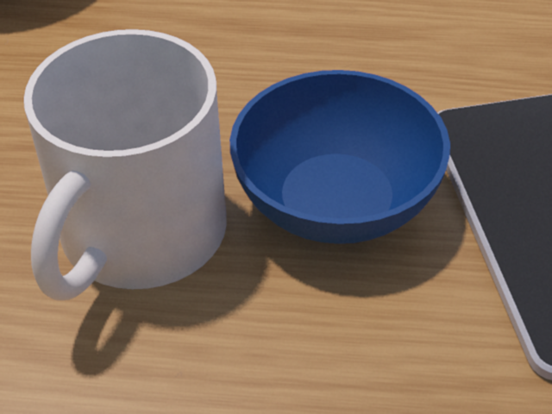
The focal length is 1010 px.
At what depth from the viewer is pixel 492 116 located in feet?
1.642

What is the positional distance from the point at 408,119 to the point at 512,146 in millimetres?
54

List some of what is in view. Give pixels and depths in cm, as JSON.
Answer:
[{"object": "mug", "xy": [129, 192], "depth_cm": 39.6}]

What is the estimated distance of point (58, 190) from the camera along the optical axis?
0.382 meters

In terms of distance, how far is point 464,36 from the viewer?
0.556 m

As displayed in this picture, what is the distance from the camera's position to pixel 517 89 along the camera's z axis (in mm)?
526

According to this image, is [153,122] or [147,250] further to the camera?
[153,122]

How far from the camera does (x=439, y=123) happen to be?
455 millimetres

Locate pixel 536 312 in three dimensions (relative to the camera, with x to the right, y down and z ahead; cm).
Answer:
(10.8, 4.4, 41.9)

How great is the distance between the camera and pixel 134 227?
41.1 centimetres

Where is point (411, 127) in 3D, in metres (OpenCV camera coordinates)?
(0.064, -0.038, 0.474)

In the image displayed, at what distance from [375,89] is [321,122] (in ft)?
0.102

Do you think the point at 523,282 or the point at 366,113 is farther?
the point at 366,113

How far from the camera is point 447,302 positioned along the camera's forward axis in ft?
1.424

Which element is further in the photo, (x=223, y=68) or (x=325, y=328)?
(x=223, y=68)

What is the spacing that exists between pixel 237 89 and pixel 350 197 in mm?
99

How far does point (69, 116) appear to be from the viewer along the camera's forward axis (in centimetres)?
44.6

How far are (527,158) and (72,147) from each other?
219 mm
